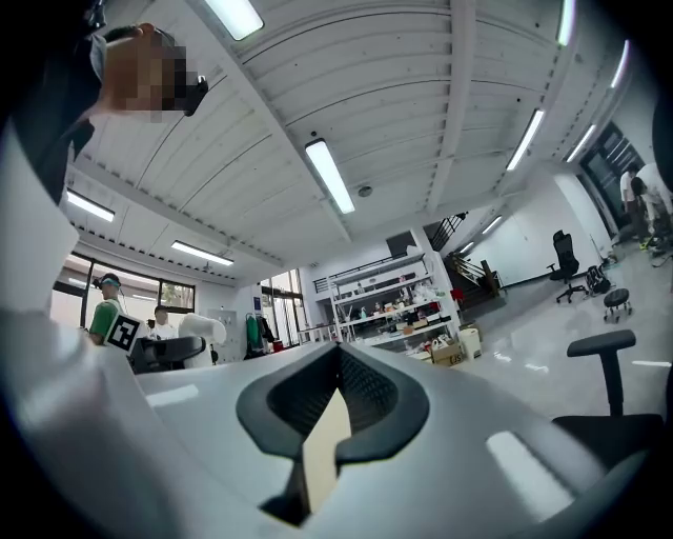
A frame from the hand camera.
distance camera the spot at <346, 165>
[meters] Number only. 1.83
how far the spot at <346, 165> from the spot at <467, 221>
[meters] Number only. 4.50
What's the distance from my viewpoint to the spot at <373, 138> in meters? Number only. 1.53
